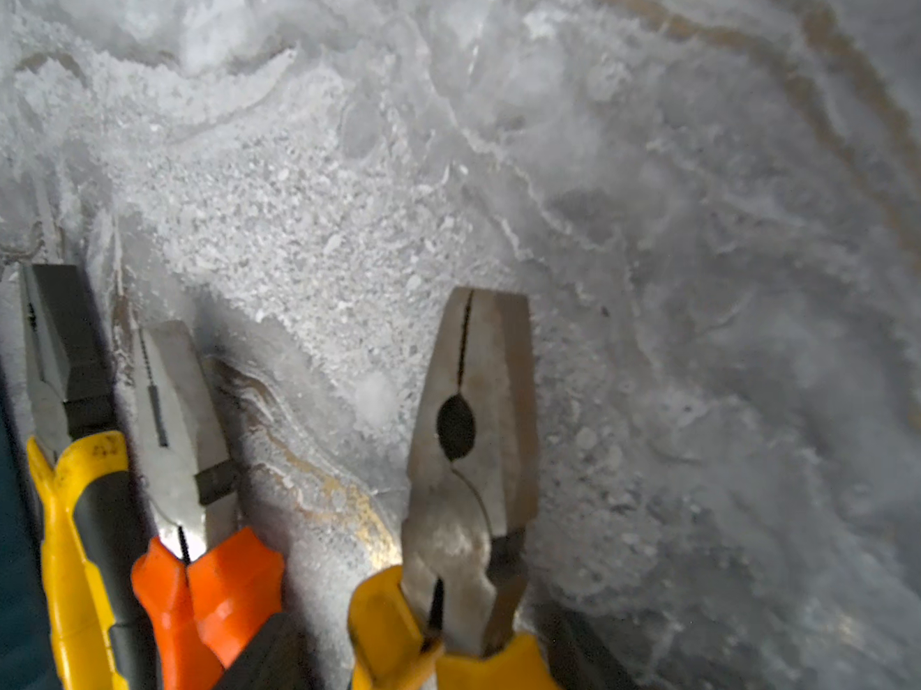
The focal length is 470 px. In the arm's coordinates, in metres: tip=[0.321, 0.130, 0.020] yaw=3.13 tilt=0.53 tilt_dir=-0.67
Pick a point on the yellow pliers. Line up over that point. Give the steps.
Yellow pliers: at (432, 612)
Spot straight below the gripper: (430, 642)
Offset right in the picture: about 0.003 m
Offset up in the picture: about 0.011 m
Picture right, in the arm's axes = (cos(yaw), sin(yaw)) = (cos(3.13), sin(3.13)) = (-1.000, 0.012)
Picture up, in the arm's axes = (-sin(yaw), cos(yaw)) = (-0.012, -1.000)
Move = offset right * picture right + offset up * picture up = 0.003 * (-1.000, 0.012) + 0.011 * (-0.012, -1.000) = (-0.003, -0.011) m
Goal = tip + move = (0.321, 0.130) + (-0.003, -0.011) = (0.318, 0.119) m
Length of the move = sqrt((-0.003)^2 + (-0.011)^2) = 0.011 m
Lined up before moving (within 0.02 m)? 0.011 < 0.02, so yes
